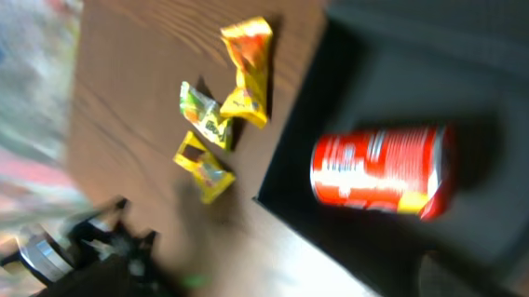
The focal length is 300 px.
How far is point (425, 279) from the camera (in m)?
0.090
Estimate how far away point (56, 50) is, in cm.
92.5
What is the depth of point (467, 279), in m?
0.072
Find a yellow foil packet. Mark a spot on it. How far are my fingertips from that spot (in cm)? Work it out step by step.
Where the fingertips would meet: pixel (268, 277), depth ≈ 9.5 cm
Yellow foil packet: pixel (248, 35), depth ≈ 36.1 cm
Ahead = object depth - fingertip depth = 36.1 - 9.5 = 26.6 cm
Right of the fingertips ≈ -2.5 cm
Down from the fingertips ≈ -19.1 cm
Distance = sqrt(ahead^2 + right^2 + down^2) = sqrt(26.6^2 + (-2.5)^2 + (-19.1)^2) = 32.8 cm
